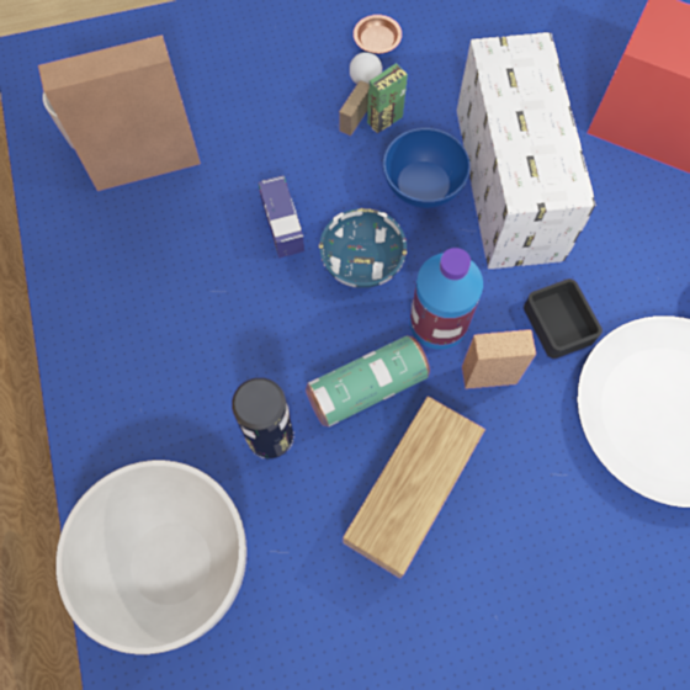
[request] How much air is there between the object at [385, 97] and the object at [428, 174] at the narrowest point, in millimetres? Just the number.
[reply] 44
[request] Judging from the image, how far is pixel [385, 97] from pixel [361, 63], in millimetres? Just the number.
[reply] 84
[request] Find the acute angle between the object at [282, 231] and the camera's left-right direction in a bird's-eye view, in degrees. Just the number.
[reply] 73
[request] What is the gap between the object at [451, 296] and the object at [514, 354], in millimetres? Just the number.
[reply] 26
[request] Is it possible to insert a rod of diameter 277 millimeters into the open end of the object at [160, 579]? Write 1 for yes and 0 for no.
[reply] 0
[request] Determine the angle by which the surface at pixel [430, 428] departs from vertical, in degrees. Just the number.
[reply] 90
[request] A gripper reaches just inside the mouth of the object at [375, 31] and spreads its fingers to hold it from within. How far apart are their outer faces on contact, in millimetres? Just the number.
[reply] 57
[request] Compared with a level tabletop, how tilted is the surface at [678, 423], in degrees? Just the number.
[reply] 0
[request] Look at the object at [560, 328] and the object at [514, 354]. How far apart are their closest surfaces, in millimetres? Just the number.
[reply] 41
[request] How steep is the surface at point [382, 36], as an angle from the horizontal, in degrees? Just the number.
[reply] 0
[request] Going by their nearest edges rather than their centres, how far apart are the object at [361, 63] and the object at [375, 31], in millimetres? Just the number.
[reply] 20
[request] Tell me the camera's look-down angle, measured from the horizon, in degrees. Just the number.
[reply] 69
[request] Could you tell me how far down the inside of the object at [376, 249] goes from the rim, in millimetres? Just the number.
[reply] 30
